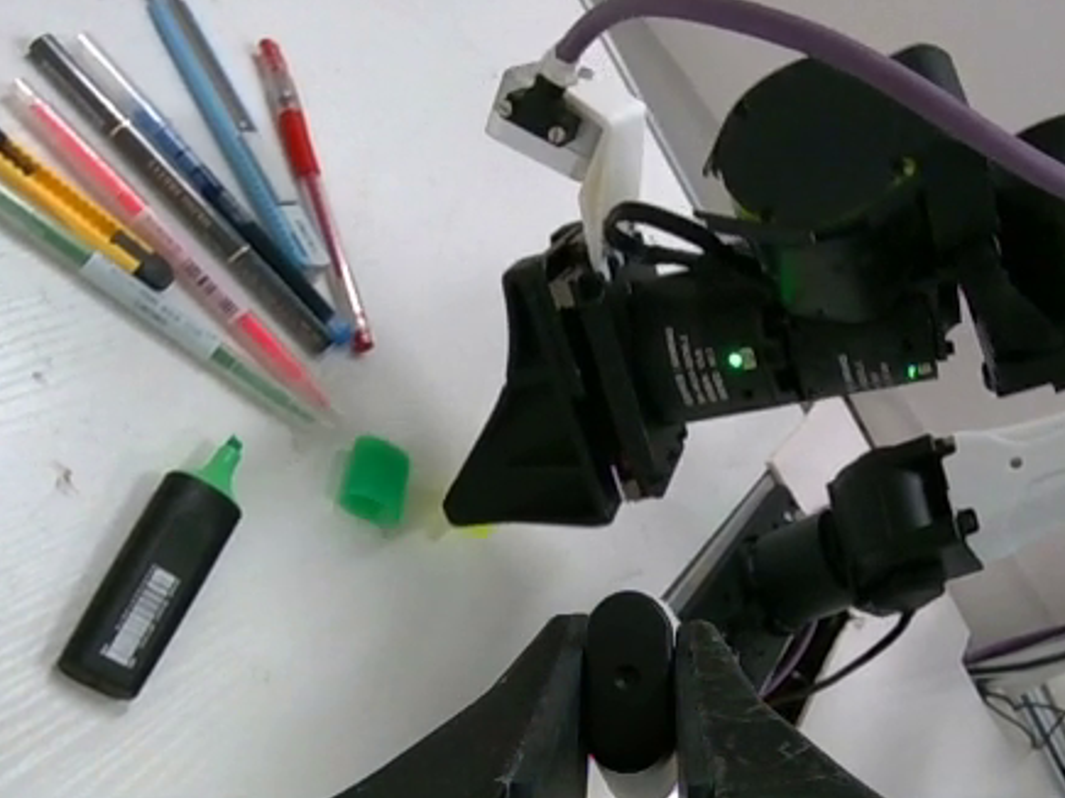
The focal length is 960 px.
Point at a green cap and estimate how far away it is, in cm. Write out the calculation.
Pixel: (373, 493)
Endpoints: (365, 520), (388, 443)
Span in pixels = √((388 − 365)² + (520 − 443)²) = 80 px
Real span ≈ 3.3 cm
Depth = focal length × real span / span in pixels = 960 × 3.3 / 80 = 39.6 cm
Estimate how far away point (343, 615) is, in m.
0.363
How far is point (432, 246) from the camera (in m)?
0.481
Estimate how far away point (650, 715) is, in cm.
12.4
